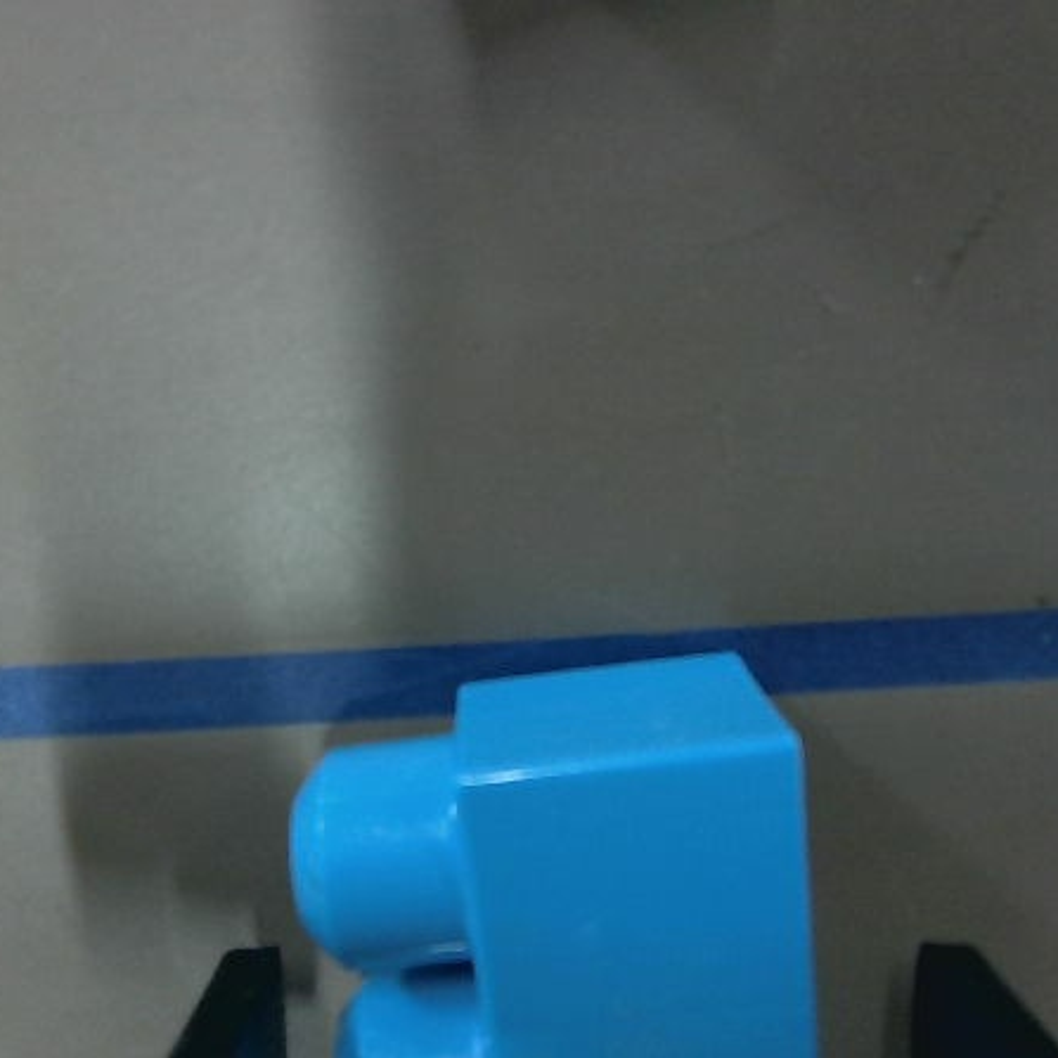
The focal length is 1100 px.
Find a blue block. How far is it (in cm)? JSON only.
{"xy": [564, 886], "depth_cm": 11.8}
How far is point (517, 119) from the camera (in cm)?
13.0
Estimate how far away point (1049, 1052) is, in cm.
11.7
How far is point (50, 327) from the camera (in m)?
0.13
